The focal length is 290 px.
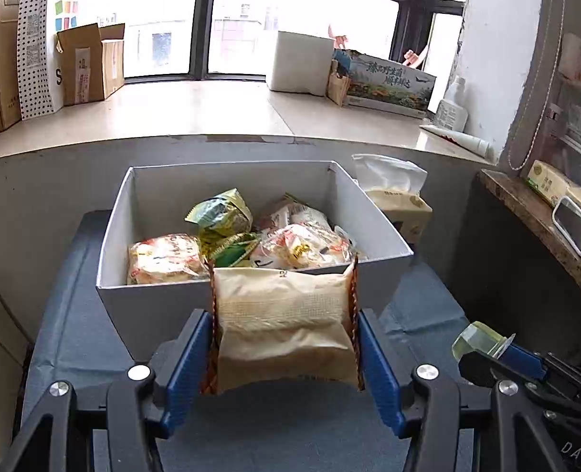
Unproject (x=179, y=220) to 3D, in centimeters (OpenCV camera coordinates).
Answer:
(-15.8, -2.2, 39.6)

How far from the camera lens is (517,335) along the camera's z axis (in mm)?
965

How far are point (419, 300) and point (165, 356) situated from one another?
385 millimetres

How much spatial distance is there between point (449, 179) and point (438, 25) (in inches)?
26.00

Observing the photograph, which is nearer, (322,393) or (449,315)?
(322,393)

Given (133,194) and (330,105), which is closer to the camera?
(133,194)

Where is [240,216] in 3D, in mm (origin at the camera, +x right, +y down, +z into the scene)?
(-61, -24, 354)

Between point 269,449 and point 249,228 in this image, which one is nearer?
point 269,449

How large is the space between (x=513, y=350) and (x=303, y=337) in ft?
0.557

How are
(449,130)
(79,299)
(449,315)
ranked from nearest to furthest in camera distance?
(79,299)
(449,315)
(449,130)

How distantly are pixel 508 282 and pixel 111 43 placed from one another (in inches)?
66.77

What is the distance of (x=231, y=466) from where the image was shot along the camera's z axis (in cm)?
19.5

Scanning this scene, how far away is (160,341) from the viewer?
0.243 m

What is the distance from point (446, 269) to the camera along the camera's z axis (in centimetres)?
82.8

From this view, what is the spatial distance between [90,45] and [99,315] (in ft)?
2.109

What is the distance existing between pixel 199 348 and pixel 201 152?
397 mm

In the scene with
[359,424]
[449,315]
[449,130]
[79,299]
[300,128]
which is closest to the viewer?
[359,424]

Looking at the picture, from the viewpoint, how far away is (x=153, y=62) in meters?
0.767

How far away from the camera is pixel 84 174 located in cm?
39.5

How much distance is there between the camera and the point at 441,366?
11.92 inches

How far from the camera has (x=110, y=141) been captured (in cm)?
38.1

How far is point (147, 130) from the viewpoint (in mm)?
416

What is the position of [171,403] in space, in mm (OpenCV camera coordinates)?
(-32, 46, 66)
